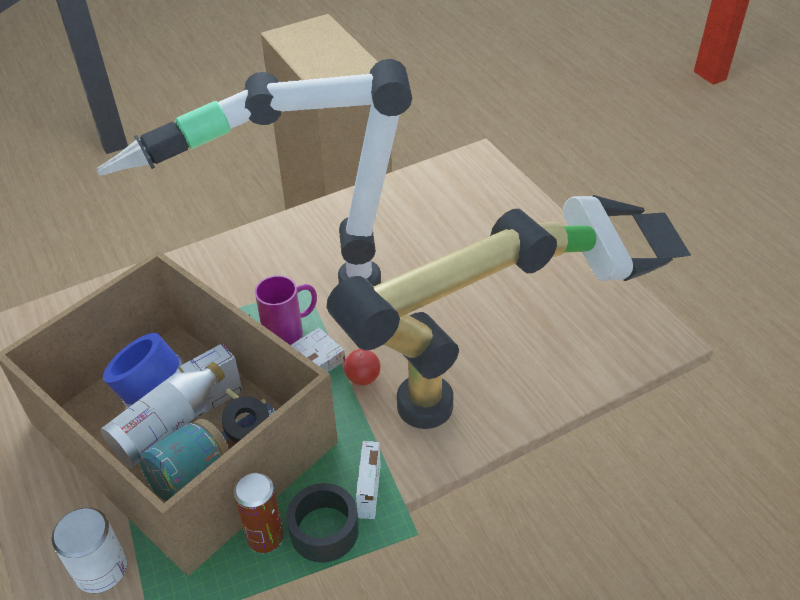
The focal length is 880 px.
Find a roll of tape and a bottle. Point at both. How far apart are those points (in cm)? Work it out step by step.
Roll of tape: pixel (144, 371), depth ≈ 128.4 cm
Bottle: pixel (160, 413), depth ≈ 122.8 cm
Gap in the image plane ≈ 6.6 cm
Depth gap = 128.4 - 122.8 = 5.6 cm
Distance = √(gap in the image plane² + depth gap²) = √(6.6² + 5.6²) = 8.7 cm
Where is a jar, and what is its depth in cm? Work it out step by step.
Pixel: (182, 457)
Edges: (166, 437), (198, 474)
Apparent size = √((198 - 166)² + (474 - 437)²) = 49 px
Physical size ≈ 6.8 cm
Depth = focal length × physical size / apparent size = 880 × 6.8 / 49 = 122.1 cm
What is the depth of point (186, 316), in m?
1.509
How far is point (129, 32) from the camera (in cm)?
415.4
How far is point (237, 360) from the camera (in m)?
1.461
